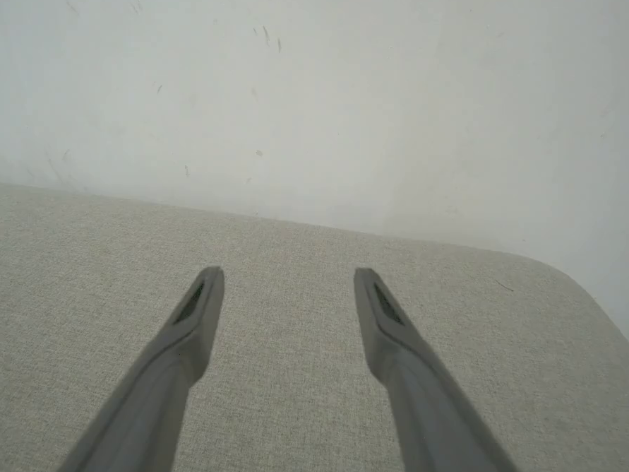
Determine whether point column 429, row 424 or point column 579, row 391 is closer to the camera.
point column 429, row 424
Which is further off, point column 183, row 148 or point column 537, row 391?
point column 183, row 148
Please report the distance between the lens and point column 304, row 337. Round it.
11 inches
